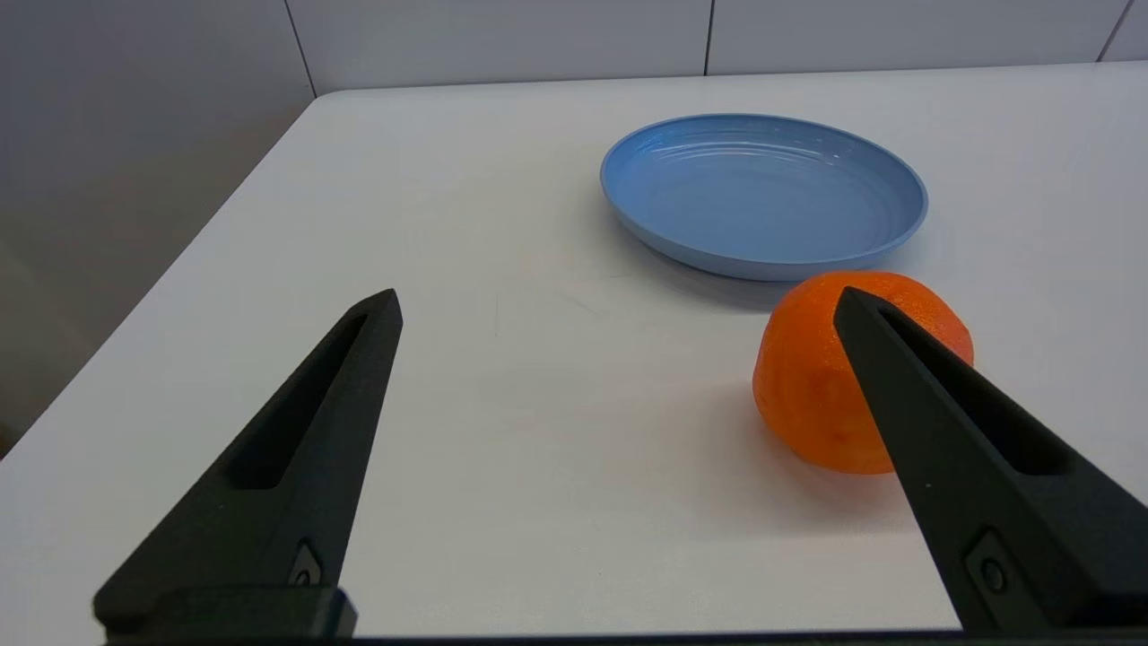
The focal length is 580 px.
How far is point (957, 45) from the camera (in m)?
0.58
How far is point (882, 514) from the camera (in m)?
0.22
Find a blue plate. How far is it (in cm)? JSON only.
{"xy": [767, 198], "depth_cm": 39.3}
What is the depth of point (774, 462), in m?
0.24
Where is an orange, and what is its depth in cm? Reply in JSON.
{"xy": [807, 388], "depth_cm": 21.3}
